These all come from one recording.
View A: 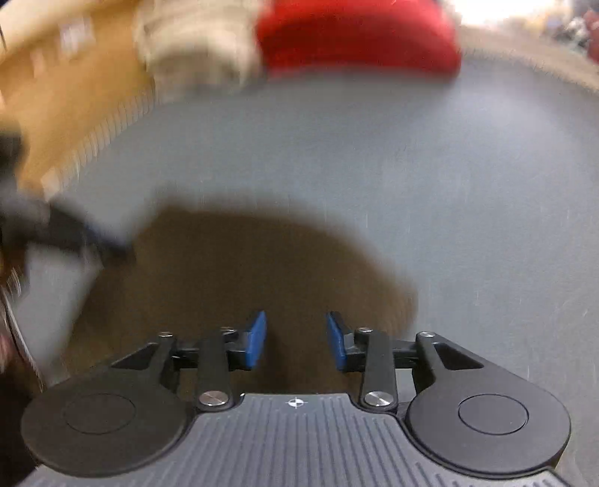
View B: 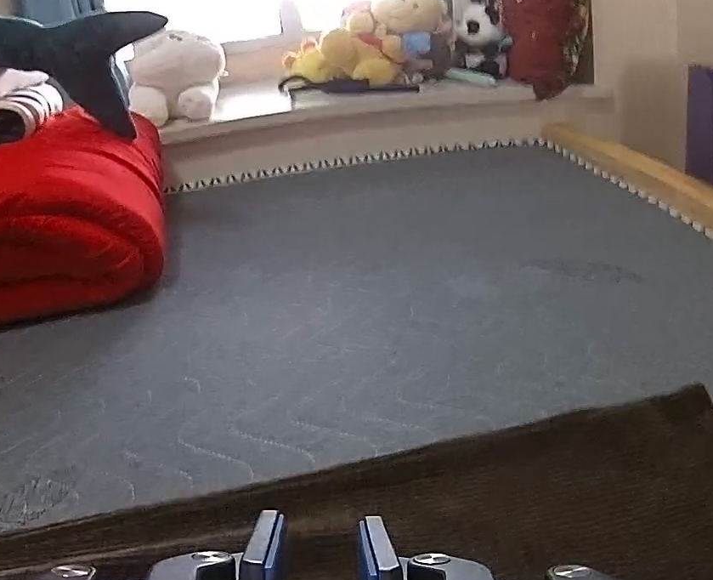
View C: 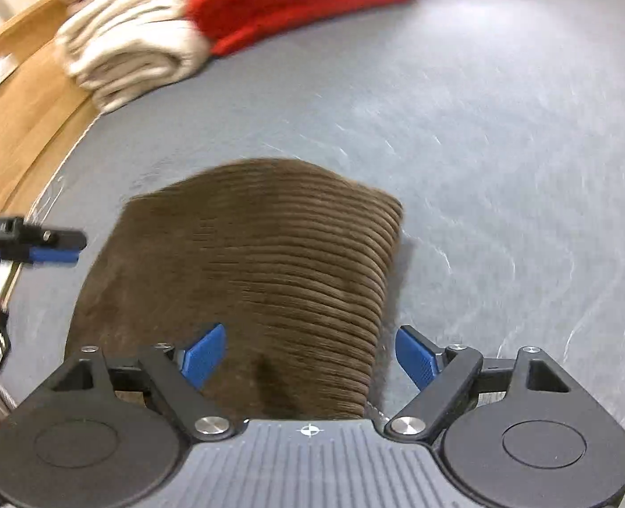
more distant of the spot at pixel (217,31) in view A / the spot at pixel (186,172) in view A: the spot at pixel (217,31) in view A
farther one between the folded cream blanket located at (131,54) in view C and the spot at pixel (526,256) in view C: the folded cream blanket located at (131,54) in view C
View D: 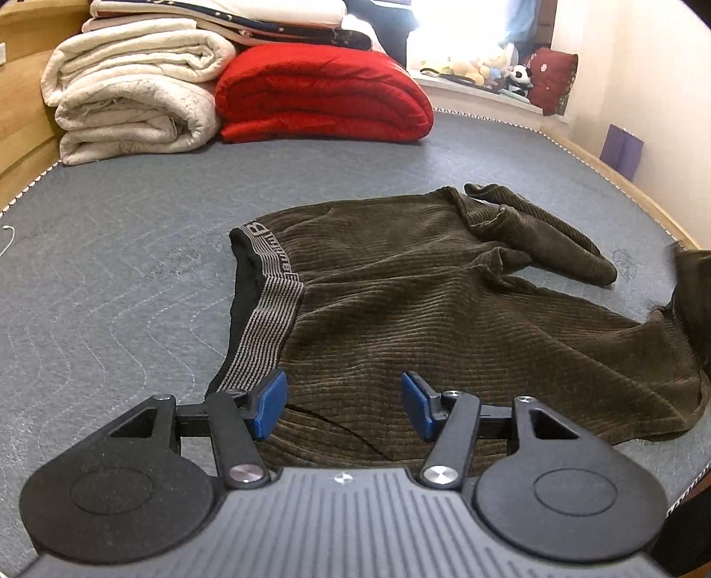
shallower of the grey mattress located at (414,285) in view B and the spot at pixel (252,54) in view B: the grey mattress located at (414,285) in view B
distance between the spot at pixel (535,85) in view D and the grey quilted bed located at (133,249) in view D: 1839 mm
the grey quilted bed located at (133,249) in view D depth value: 413 mm
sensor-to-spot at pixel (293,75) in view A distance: 725 mm
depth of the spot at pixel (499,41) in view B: 1410 mm
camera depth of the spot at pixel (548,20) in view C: 399 mm
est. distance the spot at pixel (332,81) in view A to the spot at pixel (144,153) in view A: 538 mm
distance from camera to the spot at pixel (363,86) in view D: 697 mm
